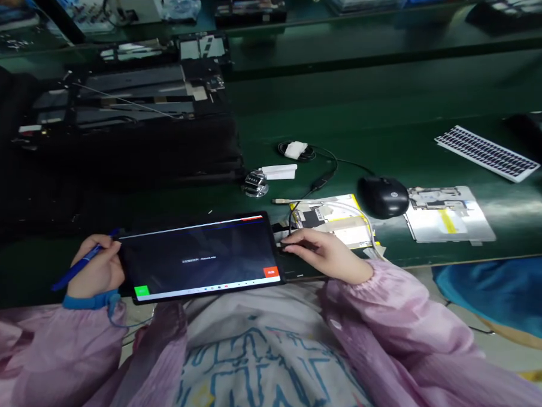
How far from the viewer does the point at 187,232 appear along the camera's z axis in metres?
0.28

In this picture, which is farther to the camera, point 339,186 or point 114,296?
point 339,186

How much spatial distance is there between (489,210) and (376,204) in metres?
0.21

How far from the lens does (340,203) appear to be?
389mm

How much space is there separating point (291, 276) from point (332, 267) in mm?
86

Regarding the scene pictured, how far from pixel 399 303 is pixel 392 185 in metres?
0.25

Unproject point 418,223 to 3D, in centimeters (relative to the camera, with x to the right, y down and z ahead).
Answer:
(26.5, 4.8, 38.5)

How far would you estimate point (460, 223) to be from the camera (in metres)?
0.39

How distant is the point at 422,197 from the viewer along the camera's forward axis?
15.76 inches

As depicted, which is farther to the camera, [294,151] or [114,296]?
[294,151]

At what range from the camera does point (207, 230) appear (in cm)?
28.5

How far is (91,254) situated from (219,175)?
0.26 m

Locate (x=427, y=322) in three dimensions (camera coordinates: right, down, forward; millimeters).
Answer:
(208, 211, 284)

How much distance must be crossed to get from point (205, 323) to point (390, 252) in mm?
345

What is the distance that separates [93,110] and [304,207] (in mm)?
357

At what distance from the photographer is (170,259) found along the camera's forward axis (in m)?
0.28

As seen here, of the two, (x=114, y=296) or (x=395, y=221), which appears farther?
(x=395, y=221)

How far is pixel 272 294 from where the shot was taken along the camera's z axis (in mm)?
371

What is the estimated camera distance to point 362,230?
369 millimetres

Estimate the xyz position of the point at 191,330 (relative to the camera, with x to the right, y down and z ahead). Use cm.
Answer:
(-12.2, 25.9, 28.0)

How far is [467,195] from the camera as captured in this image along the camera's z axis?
415 millimetres
